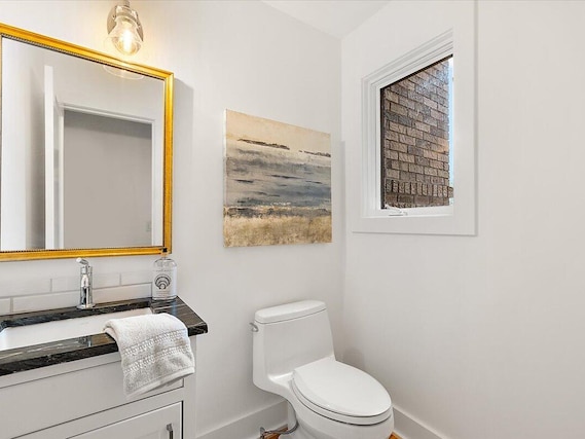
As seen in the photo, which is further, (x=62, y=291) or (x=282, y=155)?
(x=282, y=155)

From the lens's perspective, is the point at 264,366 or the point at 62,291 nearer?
the point at 62,291

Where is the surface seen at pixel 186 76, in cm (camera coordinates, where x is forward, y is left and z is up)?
(150, 51, 69)

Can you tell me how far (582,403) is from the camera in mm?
1068

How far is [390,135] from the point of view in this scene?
75.9 inches

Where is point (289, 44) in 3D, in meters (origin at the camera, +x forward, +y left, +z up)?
(1.85, 0.02, 1.04)

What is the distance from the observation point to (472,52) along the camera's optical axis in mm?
1360

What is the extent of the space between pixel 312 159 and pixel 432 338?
3.87 ft

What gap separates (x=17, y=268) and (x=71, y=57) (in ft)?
2.75

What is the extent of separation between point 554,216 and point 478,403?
87cm

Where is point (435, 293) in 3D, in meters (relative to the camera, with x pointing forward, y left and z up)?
(1.53, -0.71, -0.37)

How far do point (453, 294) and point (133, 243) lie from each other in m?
1.48

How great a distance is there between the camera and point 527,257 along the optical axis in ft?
3.94

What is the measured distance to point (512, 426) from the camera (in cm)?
125

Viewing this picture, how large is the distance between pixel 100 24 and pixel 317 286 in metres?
1.69

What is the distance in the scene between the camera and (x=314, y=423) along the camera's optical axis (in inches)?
49.3

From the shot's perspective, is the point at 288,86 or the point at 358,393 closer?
the point at 358,393

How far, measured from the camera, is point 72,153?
1.25 meters

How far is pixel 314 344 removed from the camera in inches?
66.9

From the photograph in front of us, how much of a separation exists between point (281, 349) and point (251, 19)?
179cm

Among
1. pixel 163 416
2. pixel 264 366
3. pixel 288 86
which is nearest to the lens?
pixel 163 416

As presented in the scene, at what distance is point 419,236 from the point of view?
160 centimetres

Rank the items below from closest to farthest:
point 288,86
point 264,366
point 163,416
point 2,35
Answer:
point 163,416, point 2,35, point 264,366, point 288,86
